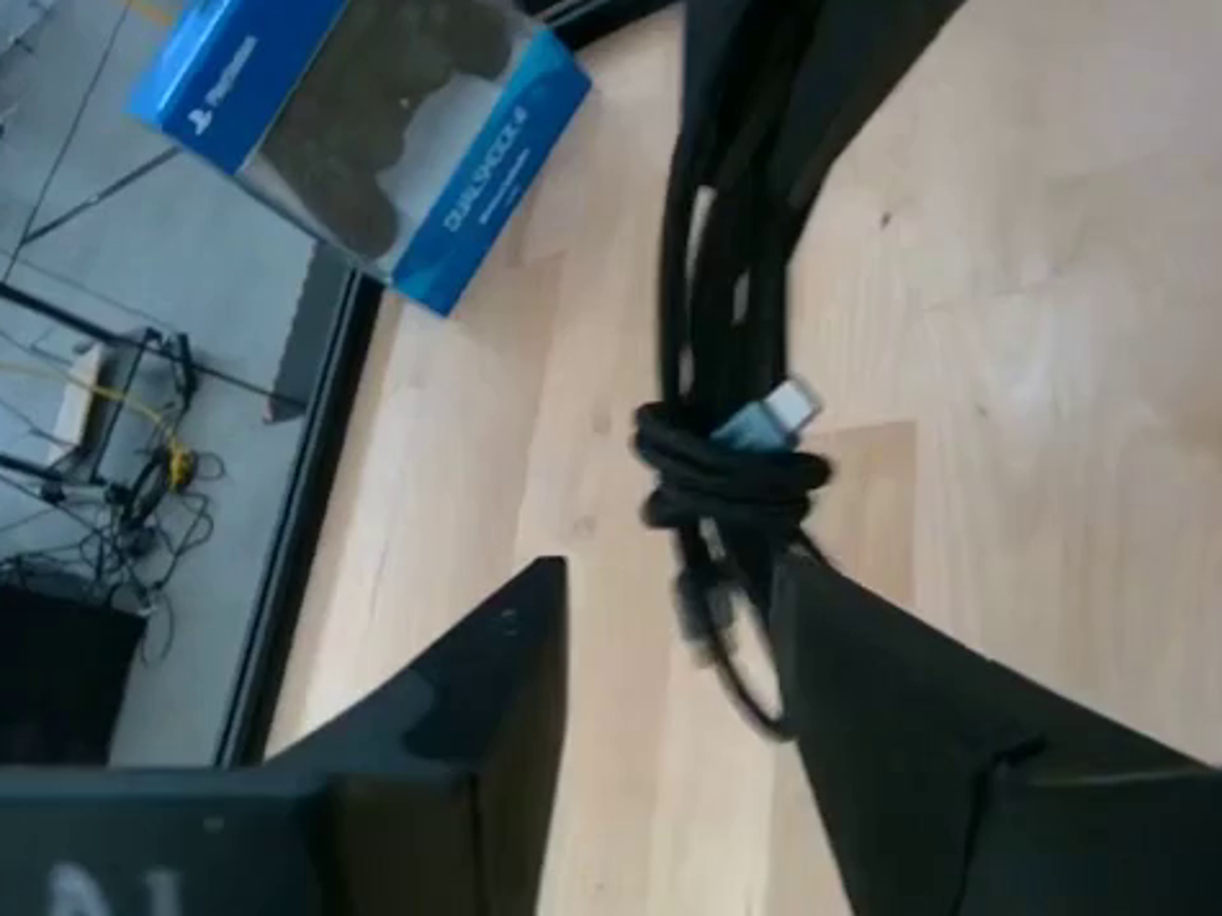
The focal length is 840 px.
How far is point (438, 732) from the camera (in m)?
0.063
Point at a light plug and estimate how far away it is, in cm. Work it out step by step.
Pixel: (778, 410)
Edges: (734, 447), (816, 399)
Size in pixels = √((816 − 734)² + (447 − 399)²) = 95 px
True size ≈ 1.6 cm
Distance from the camera = focal length × true size ÷ size in pixels = 840 × 1.6 ÷ 95 = 14.1 cm
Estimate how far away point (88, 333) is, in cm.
298.0
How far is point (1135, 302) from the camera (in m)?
0.274
